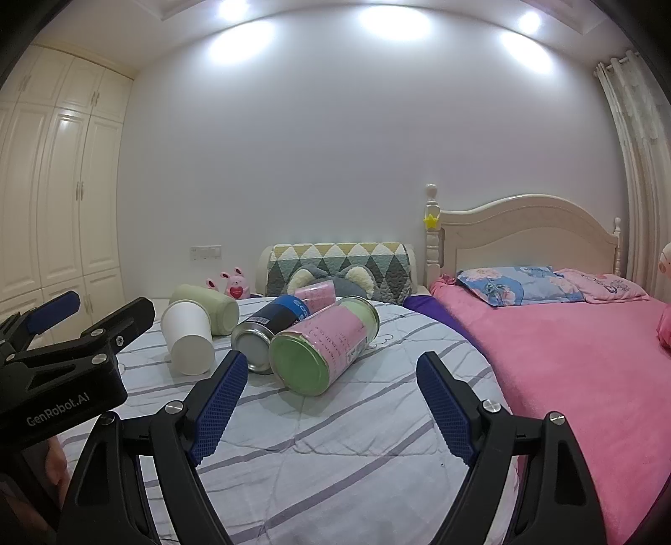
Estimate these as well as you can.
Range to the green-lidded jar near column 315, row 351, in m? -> Roughly 0.210 metres.
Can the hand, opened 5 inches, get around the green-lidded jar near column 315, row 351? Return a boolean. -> True
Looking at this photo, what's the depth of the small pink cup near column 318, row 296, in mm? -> Roughly 419 millimetres.
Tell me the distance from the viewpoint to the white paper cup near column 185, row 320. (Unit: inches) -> Roughly 10.4 inches.
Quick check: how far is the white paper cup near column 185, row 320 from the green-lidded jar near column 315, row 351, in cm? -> Roughly 16.6 centimetres.
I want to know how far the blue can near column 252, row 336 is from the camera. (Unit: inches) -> Roughly 10.2 inches.
